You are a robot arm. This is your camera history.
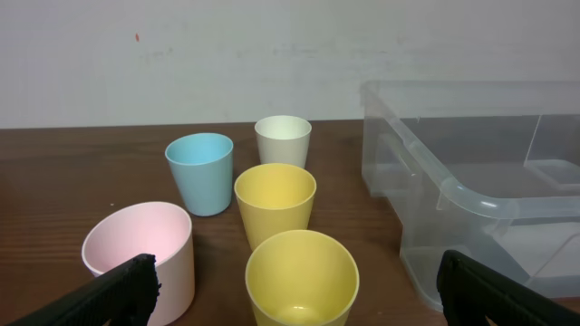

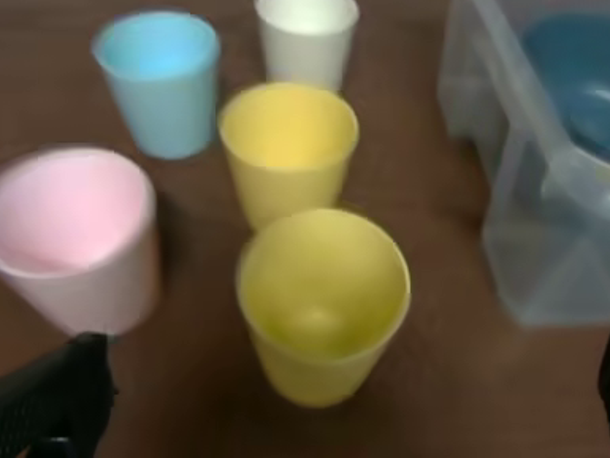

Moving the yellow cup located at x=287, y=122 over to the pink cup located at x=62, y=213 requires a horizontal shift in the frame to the left.
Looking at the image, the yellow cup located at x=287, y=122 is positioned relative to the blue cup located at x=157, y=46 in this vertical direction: down.
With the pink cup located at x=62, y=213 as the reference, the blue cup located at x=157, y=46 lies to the right in the picture.
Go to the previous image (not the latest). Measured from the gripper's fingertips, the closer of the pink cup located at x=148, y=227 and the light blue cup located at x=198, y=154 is the pink cup.
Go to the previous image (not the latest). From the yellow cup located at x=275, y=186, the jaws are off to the right as seen in the photo.
